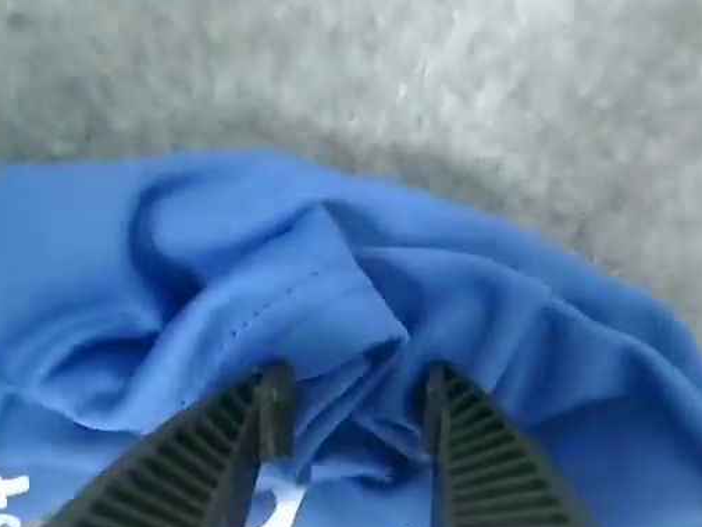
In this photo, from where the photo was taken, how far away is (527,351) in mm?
133

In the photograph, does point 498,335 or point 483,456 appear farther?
point 498,335

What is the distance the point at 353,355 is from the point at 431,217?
3.6 centimetres

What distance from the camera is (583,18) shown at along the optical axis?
162 millimetres

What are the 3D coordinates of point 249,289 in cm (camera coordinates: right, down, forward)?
(-2.0, 0.5, 12.3)

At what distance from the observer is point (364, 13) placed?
155 mm

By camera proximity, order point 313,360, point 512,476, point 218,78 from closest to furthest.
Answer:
point 512,476 < point 313,360 < point 218,78

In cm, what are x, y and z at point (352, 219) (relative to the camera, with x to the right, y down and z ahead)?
(0.0, -1.0, 13.4)

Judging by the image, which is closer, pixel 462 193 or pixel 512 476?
pixel 512 476

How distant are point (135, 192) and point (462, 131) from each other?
0.083 meters

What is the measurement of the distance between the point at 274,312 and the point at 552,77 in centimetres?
9.7

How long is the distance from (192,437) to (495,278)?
68 mm

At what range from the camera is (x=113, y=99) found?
0.495ft

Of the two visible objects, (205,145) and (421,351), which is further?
(205,145)

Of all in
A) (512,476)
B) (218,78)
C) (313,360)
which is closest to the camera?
(512,476)

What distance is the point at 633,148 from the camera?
0.169 m

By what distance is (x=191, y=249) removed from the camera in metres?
0.128

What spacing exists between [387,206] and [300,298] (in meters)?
0.029

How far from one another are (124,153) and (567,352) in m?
0.112

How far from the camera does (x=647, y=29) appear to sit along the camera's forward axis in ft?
0.541

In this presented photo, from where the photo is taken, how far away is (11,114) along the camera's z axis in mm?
149

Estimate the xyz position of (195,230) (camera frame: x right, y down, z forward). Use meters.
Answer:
(-0.032, -0.007, 0.128)

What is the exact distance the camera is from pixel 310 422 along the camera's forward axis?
0.127 m
